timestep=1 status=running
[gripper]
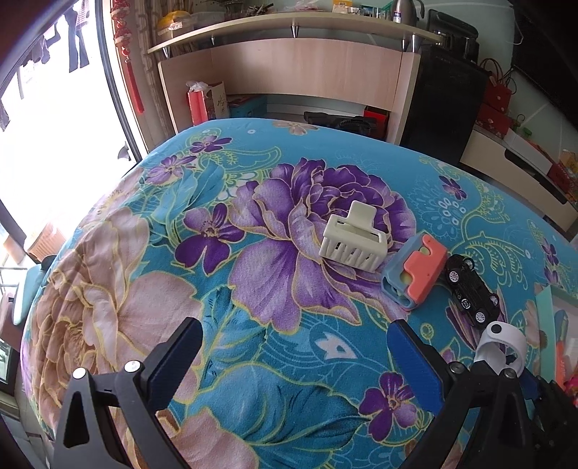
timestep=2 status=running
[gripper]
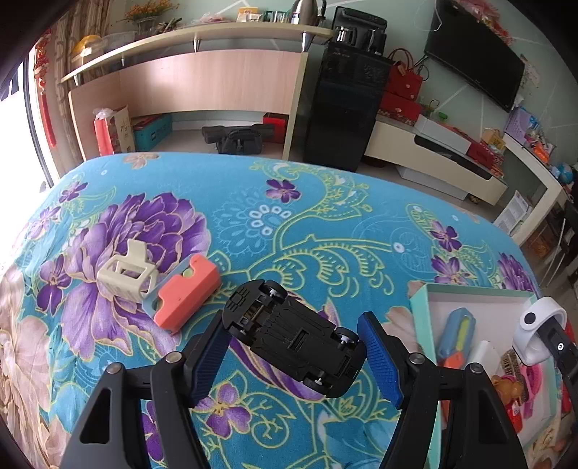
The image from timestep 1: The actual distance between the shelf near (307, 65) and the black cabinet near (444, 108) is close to 31 inches.
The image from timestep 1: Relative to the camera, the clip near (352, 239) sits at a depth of 6 inches.
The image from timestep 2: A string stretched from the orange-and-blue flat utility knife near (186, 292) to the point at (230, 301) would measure 3 inches.
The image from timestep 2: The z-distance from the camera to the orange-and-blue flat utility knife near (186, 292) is 6 inches.
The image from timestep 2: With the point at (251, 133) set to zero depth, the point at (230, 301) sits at -31 inches.
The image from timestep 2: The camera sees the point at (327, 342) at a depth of 4 inches.
